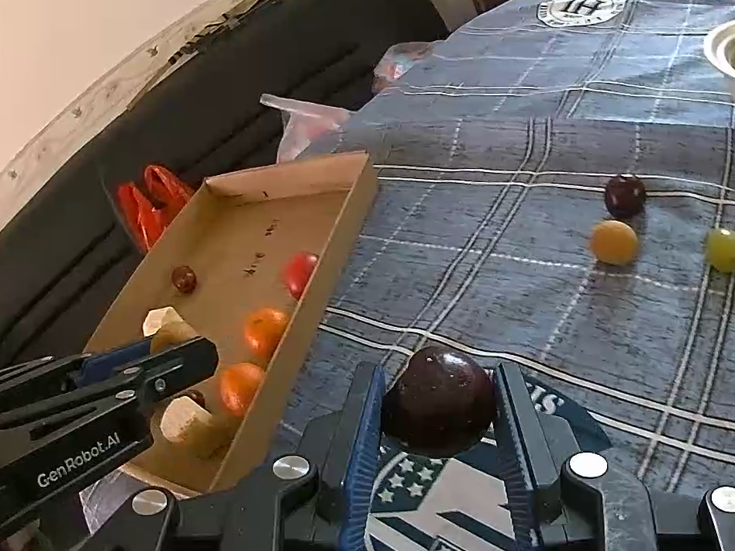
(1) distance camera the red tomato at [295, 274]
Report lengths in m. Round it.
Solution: Estimated at 0.32 m.
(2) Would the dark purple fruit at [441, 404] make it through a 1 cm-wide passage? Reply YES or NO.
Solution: NO
